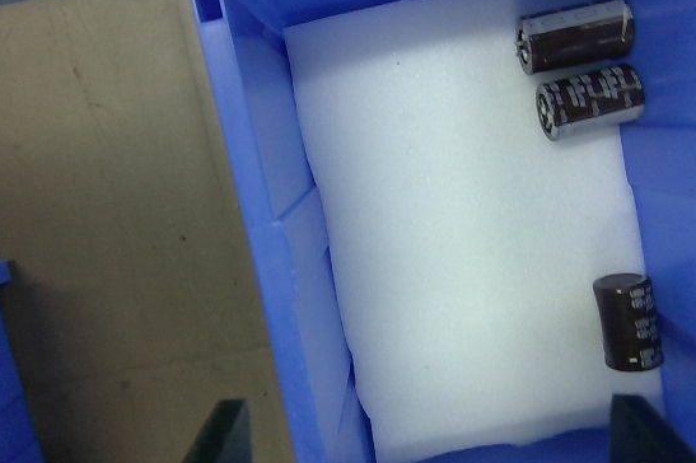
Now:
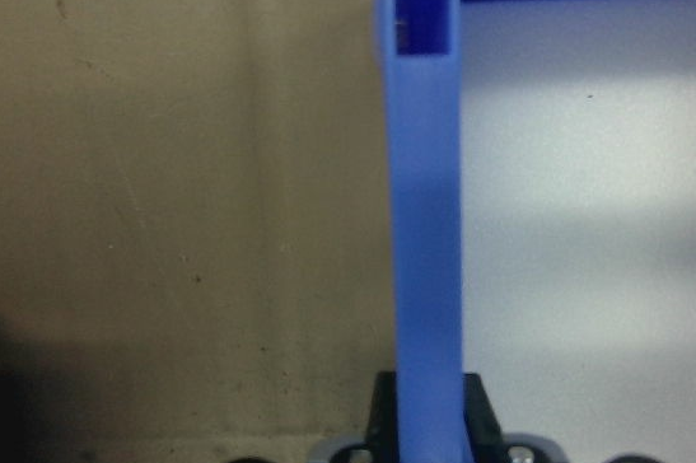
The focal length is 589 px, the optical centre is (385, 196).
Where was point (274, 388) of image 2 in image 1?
[247, 313]
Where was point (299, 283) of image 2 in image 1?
hidden
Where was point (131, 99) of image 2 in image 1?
[125, 123]
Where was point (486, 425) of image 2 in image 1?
on the gripper
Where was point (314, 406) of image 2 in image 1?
hidden
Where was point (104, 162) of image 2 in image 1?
[113, 166]
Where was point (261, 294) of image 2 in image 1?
[228, 244]
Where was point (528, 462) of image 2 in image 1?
on the gripper
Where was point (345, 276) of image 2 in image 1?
hidden
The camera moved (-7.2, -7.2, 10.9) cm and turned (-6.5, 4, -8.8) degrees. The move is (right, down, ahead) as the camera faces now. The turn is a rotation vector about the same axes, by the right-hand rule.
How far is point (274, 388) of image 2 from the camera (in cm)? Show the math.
In image 1: (247, 313)
Lens distortion: small
With the camera's turn undone = (247, 313) rotated by (6.5, -4, 8.8) degrees = (194, 221)
Shift in y = 221 - 388 = -167 px
Pixels from centre = 221 - 196 = 25 px
Depth = (focal length * move down - pixels from centre * move ahead) / shift = (589 * (-7.2) - 25 * 10.9) / (-167) = (-4240.8 - 272.5) / (-167) = -4513.3 / (-167) = 27.0 cm
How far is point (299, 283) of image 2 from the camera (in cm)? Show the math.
In image 1: hidden, so can't triangulate
Depth by eye ≈ 25.8 cm
